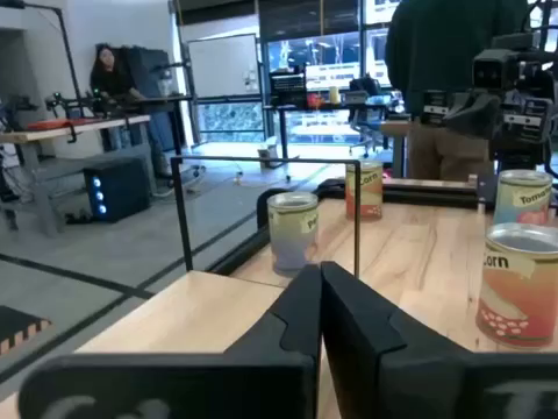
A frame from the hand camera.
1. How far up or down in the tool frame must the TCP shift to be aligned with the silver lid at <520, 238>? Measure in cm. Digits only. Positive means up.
-8.1
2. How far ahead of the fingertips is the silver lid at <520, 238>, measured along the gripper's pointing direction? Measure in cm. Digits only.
21.5
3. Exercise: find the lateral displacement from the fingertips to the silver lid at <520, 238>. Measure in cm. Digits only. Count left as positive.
-20.4
